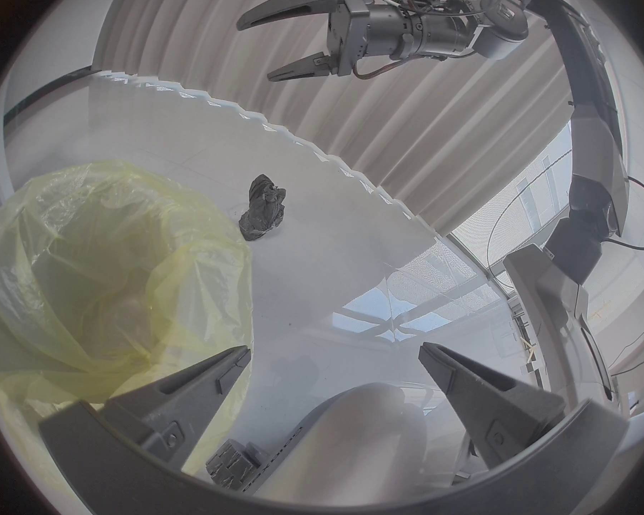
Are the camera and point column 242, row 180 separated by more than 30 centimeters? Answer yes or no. yes
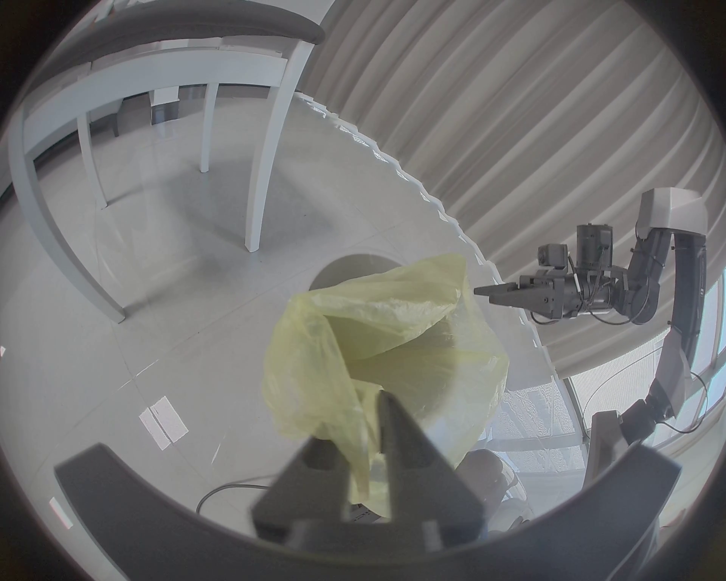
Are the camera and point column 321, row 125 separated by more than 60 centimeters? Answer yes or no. yes
